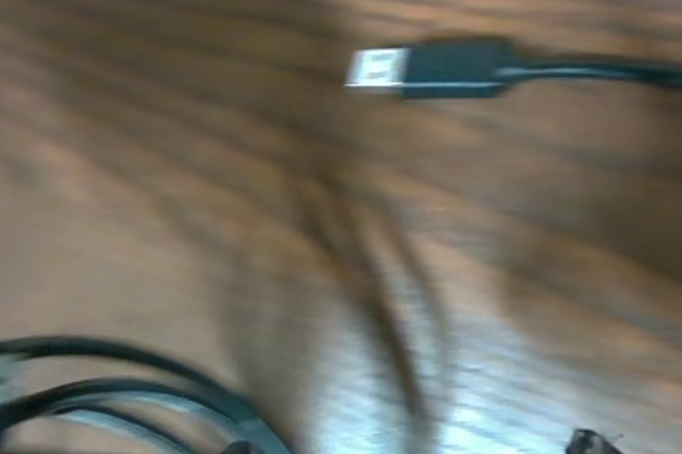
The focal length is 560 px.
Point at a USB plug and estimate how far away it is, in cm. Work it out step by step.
Pixel: (443, 67)
Opposite edges: (430, 43), (430, 97)
Apparent span = 97 - 43 = 54 px
Real span ~ 1.5 cm
Distance = focal length * real span / apparent span = 560 * 1.5 / 54 = 15.6 cm
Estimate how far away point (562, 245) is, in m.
0.143
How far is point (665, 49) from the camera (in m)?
0.131
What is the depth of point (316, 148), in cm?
16.9
